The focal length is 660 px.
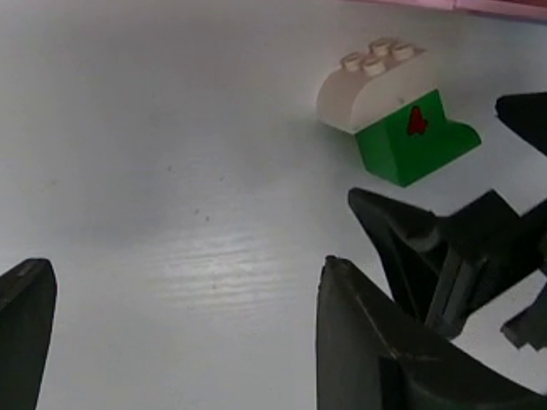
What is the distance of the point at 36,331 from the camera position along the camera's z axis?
4.98 inches

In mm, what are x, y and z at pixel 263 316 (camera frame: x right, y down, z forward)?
(-6, 59, 352)

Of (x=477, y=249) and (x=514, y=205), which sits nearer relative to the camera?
(x=477, y=249)

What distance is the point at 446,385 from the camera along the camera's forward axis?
3.12 inches

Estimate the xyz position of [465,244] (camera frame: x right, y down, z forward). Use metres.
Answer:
(0.055, 0.011, 0.201)

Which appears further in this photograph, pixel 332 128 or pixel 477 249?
pixel 332 128

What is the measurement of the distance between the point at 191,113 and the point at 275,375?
0.157m

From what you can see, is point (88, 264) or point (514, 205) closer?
point (88, 264)

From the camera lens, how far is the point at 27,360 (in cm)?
12.0

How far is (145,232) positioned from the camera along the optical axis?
12.12 inches

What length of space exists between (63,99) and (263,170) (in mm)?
103

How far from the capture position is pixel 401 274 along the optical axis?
0.281 meters

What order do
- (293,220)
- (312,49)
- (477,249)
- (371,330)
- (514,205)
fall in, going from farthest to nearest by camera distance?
1. (514,205)
2. (293,220)
3. (312,49)
4. (477,249)
5. (371,330)

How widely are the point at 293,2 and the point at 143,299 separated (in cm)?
15.7

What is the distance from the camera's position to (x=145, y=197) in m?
0.302

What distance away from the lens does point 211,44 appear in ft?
0.963

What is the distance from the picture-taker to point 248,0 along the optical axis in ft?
0.966

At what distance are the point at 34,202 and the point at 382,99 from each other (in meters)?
0.162

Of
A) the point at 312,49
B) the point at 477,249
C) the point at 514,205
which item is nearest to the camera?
the point at 477,249

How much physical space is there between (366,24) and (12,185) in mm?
181

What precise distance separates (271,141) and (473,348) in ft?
0.658

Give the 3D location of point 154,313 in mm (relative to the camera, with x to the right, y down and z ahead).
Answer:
(-59, 54, 323)

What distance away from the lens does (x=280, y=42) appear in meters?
0.308
